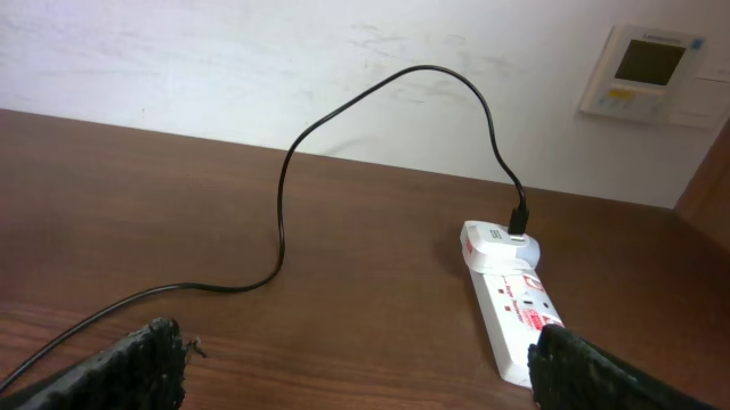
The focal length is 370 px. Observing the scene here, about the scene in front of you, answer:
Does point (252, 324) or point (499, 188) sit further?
point (499, 188)

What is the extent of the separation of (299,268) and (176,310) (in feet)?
0.379

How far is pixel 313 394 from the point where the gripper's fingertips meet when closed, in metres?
0.194

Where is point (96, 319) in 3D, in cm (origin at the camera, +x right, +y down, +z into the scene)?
(-20.4, 8.9, 28.2)

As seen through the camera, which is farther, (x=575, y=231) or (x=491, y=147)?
(x=491, y=147)

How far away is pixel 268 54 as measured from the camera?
1.784 feet

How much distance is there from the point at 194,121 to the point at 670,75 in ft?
2.372

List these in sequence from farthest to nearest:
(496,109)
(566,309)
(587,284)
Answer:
(496,109) → (587,284) → (566,309)

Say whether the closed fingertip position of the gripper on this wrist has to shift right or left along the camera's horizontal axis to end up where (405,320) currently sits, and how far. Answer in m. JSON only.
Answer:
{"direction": "right", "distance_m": 0.039}

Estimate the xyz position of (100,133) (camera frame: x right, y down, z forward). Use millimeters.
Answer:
(-406, -109, 571)

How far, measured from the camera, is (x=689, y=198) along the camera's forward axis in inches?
24.63

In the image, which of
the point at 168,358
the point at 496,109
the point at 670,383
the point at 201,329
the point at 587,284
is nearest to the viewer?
the point at 168,358

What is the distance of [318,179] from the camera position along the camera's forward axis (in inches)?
21.50

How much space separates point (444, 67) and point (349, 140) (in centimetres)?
18.4

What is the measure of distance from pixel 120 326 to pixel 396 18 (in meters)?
0.483

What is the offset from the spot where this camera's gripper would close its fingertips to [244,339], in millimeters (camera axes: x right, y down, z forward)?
(-91, 71, 193)

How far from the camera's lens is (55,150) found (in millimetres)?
503

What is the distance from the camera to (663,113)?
559 millimetres

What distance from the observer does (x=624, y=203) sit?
646 millimetres

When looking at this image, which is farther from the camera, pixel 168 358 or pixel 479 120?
pixel 479 120

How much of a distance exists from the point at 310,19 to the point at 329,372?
459 mm

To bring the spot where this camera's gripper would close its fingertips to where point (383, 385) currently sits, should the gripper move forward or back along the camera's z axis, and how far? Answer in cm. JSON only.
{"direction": "forward", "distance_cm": 17.8}

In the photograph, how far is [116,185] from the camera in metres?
0.452

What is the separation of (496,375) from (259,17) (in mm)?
524

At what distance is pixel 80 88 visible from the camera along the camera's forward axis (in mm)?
578

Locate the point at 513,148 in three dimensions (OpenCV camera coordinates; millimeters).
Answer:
(250, -91, 608)

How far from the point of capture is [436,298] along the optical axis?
36.2 centimetres
